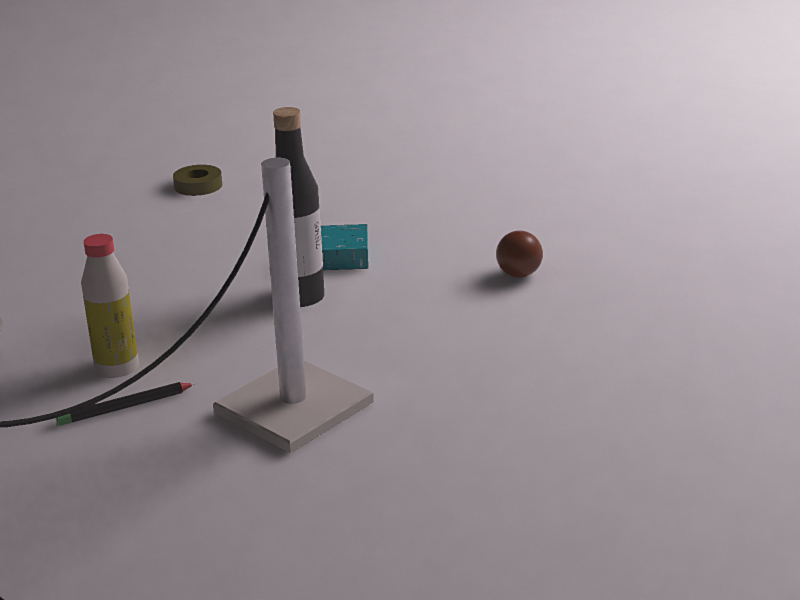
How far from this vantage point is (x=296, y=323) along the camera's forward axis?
4.238ft

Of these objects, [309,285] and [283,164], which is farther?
[309,285]

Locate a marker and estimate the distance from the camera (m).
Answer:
(124, 402), 1.352 m

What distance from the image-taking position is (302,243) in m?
1.50

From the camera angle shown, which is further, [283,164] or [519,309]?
[519,309]

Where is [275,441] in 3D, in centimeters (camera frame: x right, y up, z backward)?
(-12.2, -13.8, -128.7)

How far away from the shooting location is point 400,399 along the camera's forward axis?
1361 millimetres

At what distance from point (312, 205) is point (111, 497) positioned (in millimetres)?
431

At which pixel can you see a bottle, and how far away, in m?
(108, 309), 1.374 m

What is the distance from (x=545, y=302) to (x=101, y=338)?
0.51 m

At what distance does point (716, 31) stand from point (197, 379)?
1.44 m

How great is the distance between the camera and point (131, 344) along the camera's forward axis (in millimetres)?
1410

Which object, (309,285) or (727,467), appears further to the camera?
(309,285)

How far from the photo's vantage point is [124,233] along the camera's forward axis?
173.5cm

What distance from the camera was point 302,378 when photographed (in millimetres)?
1324

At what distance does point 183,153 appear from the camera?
1.98 m

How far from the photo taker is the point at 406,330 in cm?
148.8

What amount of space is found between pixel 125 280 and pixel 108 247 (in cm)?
4.3

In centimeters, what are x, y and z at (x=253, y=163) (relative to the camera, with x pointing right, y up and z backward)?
(-21.6, 20.1, -193.8)
